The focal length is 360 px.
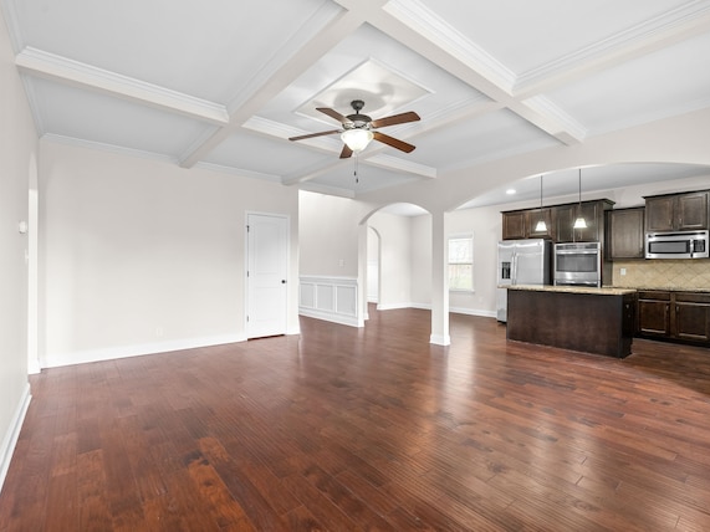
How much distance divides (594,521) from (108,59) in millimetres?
4214

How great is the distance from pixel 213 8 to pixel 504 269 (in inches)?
285

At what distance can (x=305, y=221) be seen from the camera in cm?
918

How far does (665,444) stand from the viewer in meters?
2.60

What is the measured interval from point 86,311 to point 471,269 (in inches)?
312

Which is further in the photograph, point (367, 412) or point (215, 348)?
point (215, 348)

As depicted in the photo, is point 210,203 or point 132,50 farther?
point 210,203

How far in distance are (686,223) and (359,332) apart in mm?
5535

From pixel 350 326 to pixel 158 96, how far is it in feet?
17.6

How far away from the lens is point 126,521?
69.1 inches

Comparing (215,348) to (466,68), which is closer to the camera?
(466,68)

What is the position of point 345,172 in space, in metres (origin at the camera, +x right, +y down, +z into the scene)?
(-0.17, -1.50, 5.81)

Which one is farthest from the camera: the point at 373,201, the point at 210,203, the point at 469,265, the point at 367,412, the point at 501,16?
the point at 469,265

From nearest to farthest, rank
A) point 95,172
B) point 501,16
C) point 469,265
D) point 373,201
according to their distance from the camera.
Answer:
1. point 501,16
2. point 95,172
3. point 373,201
4. point 469,265

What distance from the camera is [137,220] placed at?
4.89 meters

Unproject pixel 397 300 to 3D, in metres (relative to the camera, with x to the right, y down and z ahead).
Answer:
(1.21, 0.99, 10.51)

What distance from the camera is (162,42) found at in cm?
250

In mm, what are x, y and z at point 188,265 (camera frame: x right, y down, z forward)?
(-2472, -7, 5327)

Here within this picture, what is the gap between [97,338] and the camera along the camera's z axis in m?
4.60

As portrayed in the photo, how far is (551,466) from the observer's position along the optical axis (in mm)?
2294

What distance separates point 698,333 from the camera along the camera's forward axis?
5.66m

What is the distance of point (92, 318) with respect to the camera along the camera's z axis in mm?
4552

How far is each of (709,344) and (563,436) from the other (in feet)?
15.6
